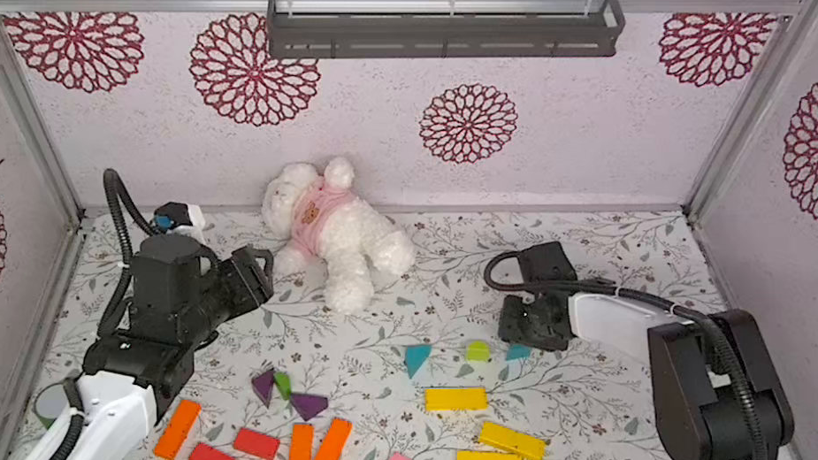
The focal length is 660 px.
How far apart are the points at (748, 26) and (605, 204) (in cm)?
38.1
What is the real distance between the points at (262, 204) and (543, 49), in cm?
53.9
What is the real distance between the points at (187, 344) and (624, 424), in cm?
66.4
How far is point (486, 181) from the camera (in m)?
1.248
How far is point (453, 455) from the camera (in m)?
0.939
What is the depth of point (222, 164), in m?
1.202
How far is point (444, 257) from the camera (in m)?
1.163
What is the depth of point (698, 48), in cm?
103.3
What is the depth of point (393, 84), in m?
1.083
